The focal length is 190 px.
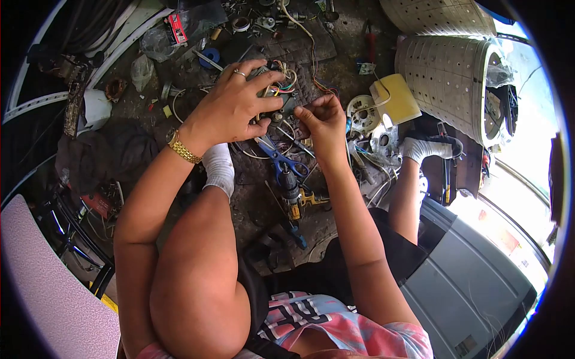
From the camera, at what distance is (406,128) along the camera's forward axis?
56.2 cm

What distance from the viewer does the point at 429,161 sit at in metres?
0.605

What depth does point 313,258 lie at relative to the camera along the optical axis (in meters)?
0.746

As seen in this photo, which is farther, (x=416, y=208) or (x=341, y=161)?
(x=416, y=208)

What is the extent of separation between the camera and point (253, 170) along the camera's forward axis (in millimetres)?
535

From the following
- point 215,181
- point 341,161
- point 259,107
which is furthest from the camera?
point 215,181

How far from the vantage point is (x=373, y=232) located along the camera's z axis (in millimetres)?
303

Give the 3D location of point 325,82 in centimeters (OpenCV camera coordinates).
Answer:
(12.7, -27.9, 46.5)

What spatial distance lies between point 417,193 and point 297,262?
55.0 cm

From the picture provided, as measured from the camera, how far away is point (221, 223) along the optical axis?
10.89 inches

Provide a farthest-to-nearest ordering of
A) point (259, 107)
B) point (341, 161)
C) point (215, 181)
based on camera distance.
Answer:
point (215, 181)
point (341, 161)
point (259, 107)

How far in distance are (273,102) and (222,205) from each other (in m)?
0.212

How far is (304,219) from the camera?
65.5cm

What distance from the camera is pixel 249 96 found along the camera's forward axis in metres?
0.223

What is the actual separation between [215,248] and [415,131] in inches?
30.21

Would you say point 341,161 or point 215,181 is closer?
point 341,161

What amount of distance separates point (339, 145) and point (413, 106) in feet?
1.046

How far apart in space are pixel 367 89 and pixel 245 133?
1.465ft

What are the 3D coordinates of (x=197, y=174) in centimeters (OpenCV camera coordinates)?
(-23.5, -1.4, 48.5)

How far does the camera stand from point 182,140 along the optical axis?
216mm

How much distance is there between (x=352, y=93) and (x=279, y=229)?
49.9cm

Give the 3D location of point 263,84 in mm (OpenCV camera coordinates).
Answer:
(-23, -127, 221)
